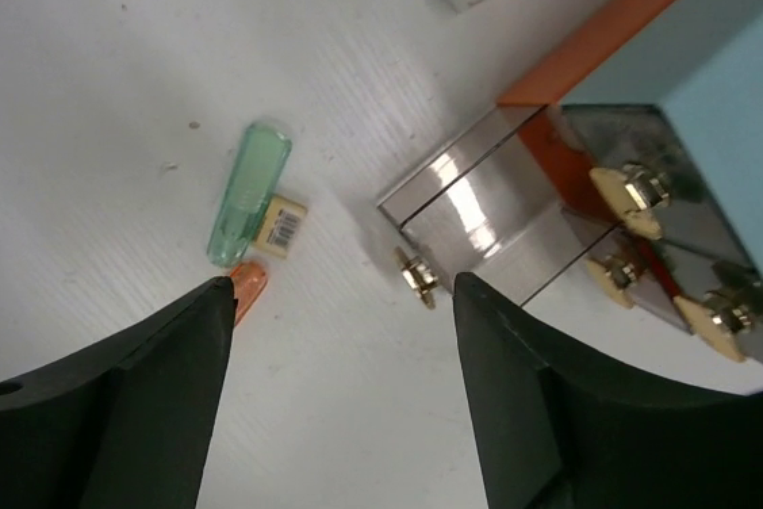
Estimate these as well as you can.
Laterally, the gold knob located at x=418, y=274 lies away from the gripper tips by 3.6 centimeters to the right.
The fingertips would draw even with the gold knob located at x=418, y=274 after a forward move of 8.4 centimeters.
